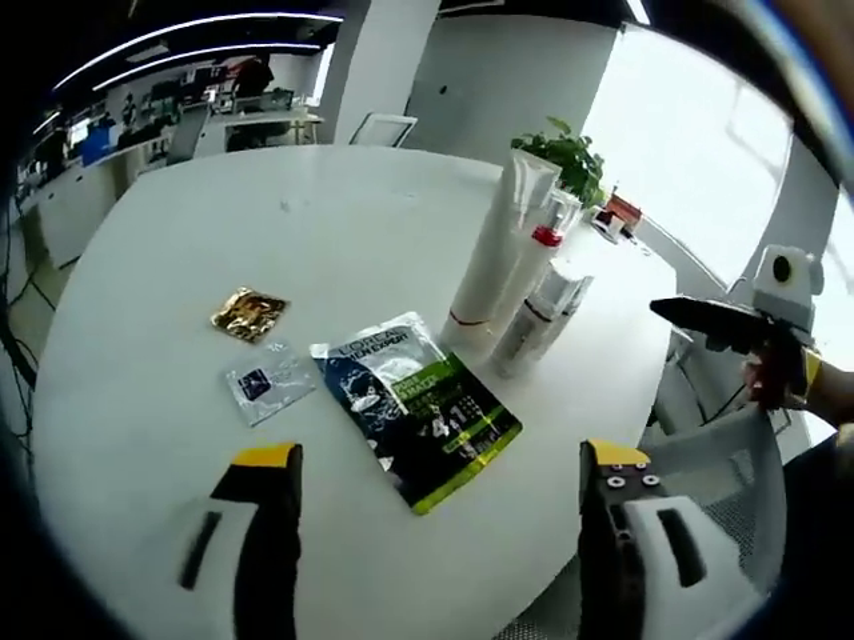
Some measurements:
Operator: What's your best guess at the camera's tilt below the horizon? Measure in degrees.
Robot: 41 degrees.
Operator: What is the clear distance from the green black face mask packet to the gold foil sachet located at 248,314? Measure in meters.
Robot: 0.050 metres.
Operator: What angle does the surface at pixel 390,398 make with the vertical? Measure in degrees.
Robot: 88 degrees.
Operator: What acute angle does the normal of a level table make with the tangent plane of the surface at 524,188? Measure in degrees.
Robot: 9 degrees.
